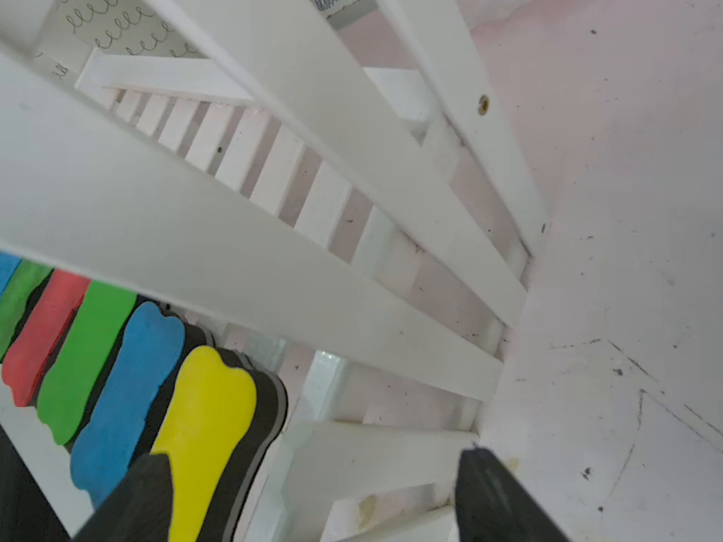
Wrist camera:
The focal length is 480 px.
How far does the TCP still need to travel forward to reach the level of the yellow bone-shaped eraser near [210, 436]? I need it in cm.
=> 4.8 centimeters
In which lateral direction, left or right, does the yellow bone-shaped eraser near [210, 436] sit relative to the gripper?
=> Left
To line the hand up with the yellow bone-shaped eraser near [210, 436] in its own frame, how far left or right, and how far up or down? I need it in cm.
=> Left: 3.4 centimeters, down: 4.8 centimeters
